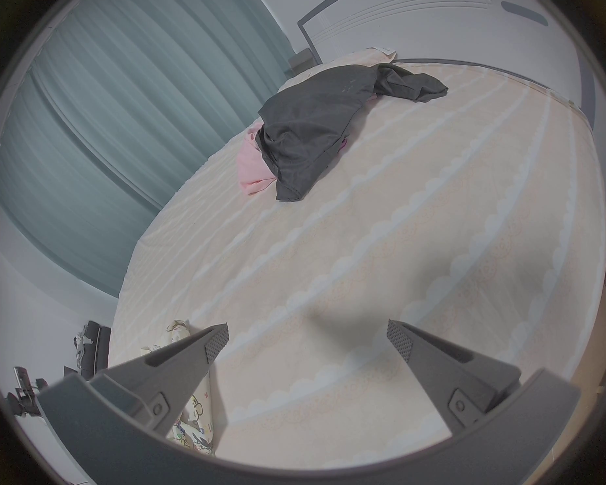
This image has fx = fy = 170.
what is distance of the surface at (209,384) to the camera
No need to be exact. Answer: 0.16 metres.
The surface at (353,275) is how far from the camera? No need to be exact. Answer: 0.15 metres.
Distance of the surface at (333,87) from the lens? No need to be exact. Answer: 0.31 metres.
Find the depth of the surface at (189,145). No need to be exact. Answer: 1.06 metres.
